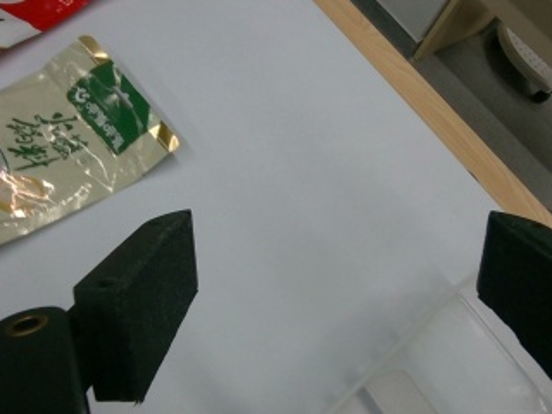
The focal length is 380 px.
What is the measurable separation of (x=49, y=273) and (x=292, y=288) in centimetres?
17.1

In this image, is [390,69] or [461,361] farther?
[390,69]

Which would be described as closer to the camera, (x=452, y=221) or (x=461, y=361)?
(x=461, y=361)

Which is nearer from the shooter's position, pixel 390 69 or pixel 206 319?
pixel 206 319

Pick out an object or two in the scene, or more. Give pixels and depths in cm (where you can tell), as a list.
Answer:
- clear plastic container (457,363)
- beige packet (25,163): 28.5 cm

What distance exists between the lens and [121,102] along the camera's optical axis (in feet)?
1.049

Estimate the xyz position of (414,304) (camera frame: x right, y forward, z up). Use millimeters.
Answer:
(122, 319, -85)

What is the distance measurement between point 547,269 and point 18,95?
1.200 ft

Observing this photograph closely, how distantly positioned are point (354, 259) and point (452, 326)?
0.105 meters

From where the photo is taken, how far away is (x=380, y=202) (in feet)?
1.179

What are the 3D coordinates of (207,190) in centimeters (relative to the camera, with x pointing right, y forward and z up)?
(-5.7, 32.2, 1.4)

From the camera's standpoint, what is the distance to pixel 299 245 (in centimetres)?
31.9

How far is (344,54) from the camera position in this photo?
0.448m

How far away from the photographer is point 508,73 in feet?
5.294

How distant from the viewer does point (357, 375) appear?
0.280 m

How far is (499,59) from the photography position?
1643mm

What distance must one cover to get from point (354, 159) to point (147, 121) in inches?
7.70

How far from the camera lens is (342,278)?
31.4 cm
